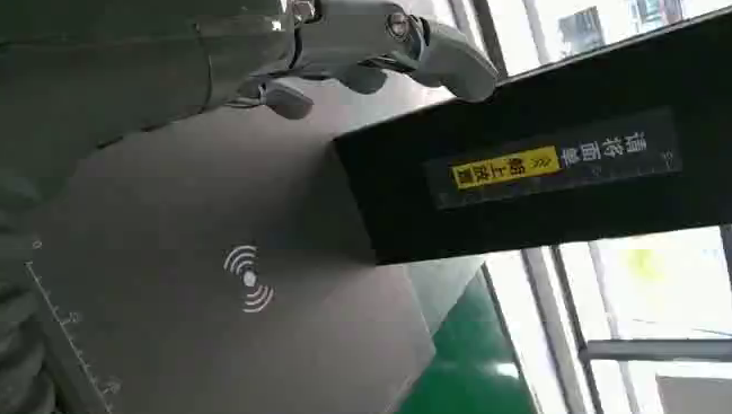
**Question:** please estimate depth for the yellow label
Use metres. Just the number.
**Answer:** 0.407

